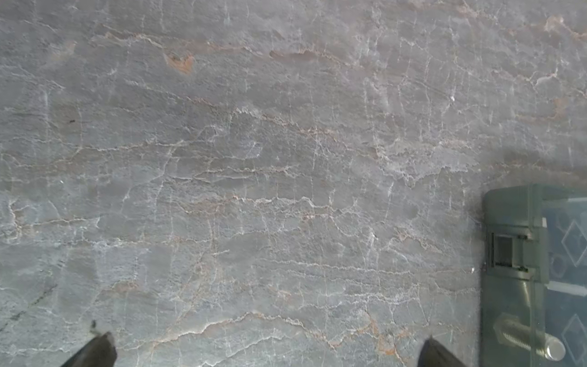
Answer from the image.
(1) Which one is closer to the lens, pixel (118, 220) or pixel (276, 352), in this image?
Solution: Pixel (118, 220)
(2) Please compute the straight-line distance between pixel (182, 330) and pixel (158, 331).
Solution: Roughly 1.5 centimeters
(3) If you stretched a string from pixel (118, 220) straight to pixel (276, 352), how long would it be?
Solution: Roughly 13.6 centimeters
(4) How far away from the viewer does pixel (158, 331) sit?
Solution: Roughly 18.8 centimeters
